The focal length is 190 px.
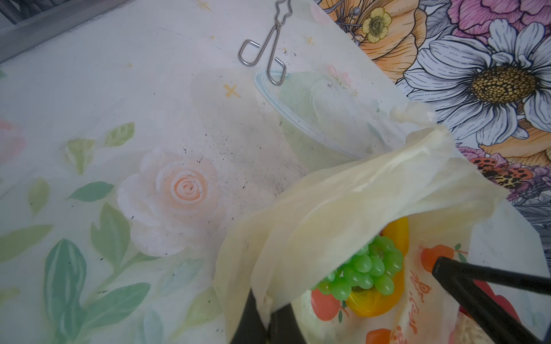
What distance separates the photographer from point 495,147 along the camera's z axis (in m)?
0.510

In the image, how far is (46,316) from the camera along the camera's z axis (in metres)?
0.135

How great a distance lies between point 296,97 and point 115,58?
0.765 feet

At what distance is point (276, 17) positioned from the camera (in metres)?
0.350

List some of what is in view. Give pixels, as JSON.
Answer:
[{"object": "yellow banana", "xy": [396, 238]}]

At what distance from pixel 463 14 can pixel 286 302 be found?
0.568 meters

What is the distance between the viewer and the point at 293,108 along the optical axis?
300mm

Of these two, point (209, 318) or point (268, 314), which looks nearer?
point (268, 314)

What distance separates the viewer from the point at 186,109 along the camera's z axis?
0.225 meters

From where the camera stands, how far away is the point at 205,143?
0.728ft

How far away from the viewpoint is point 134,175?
183mm

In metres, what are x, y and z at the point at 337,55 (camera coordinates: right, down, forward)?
(0.142, -0.216, 0.403)

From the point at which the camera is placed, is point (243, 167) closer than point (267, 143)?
Yes

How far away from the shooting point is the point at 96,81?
194 millimetres

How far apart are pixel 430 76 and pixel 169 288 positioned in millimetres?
629

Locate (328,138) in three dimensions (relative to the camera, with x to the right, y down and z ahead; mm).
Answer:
(96, -41, 314)

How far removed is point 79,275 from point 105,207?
49 millimetres

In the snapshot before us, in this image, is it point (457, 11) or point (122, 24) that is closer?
point (122, 24)
